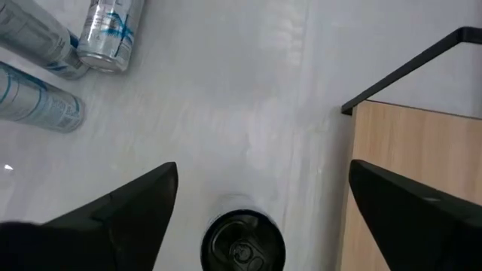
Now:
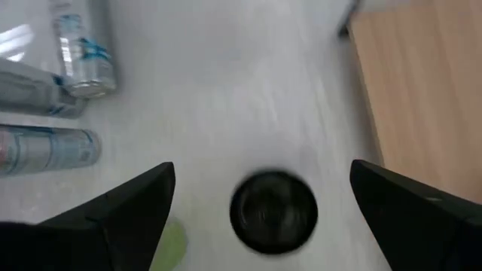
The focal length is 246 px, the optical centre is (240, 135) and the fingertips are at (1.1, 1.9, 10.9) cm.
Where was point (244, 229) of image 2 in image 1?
[209, 255]
